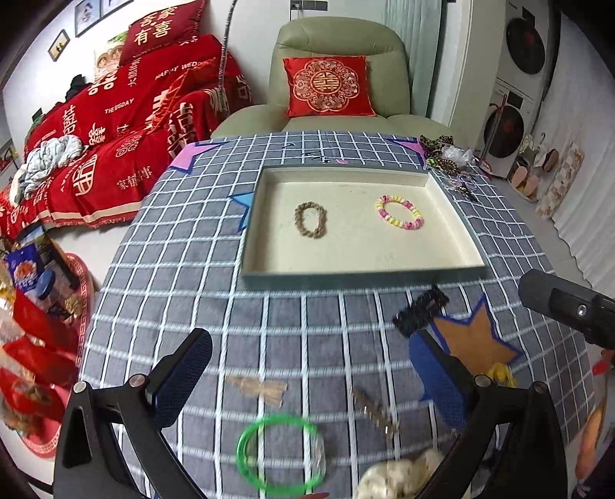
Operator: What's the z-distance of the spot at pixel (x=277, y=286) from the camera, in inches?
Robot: 9.6 inches
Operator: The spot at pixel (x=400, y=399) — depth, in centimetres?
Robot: 18.1 centimetres
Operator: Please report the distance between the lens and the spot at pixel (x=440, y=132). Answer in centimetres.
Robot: 75.6 centimetres
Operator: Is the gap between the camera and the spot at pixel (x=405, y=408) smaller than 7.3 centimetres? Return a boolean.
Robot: false
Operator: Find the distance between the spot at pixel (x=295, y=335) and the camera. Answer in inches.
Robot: 8.7 inches
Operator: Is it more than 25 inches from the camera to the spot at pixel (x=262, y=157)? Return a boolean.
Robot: false
